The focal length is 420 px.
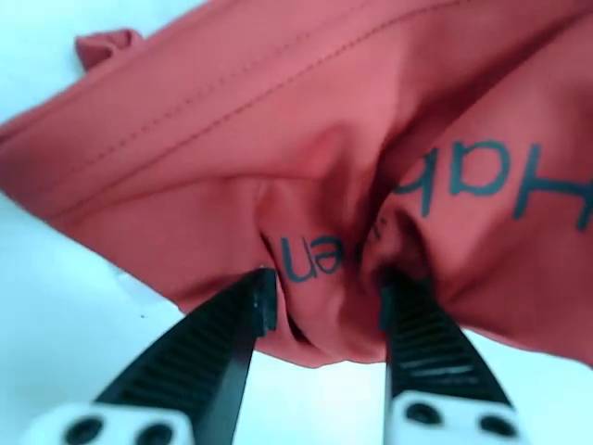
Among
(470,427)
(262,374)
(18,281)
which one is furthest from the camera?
(262,374)

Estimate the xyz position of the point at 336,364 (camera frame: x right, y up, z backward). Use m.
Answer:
(0.017, -0.060, -0.179)

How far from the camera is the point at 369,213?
0.14 m

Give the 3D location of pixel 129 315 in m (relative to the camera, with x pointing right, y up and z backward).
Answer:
(-0.061, -0.034, -0.154)

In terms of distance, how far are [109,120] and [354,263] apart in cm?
8.8

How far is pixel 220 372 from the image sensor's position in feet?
0.30

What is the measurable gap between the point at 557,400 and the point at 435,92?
0.17 metres

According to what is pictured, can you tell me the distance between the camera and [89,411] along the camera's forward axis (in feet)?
0.25

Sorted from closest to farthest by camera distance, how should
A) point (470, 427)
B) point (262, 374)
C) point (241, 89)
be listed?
point (470, 427)
point (241, 89)
point (262, 374)

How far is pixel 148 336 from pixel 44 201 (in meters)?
0.06

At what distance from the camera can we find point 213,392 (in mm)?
85

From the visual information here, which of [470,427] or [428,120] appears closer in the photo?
[470,427]

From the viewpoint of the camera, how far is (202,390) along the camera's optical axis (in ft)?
0.28

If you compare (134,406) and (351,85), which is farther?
(351,85)

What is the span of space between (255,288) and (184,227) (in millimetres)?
32

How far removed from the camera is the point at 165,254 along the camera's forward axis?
0.449 ft

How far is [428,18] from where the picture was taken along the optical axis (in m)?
0.11

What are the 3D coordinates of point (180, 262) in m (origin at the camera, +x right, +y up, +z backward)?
(-0.038, -0.013, -0.139)

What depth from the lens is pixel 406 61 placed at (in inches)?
4.63

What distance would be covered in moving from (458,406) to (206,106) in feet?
0.31

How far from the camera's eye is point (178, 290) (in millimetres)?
143

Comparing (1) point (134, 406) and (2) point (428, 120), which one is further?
(2) point (428, 120)

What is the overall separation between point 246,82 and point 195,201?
40 millimetres
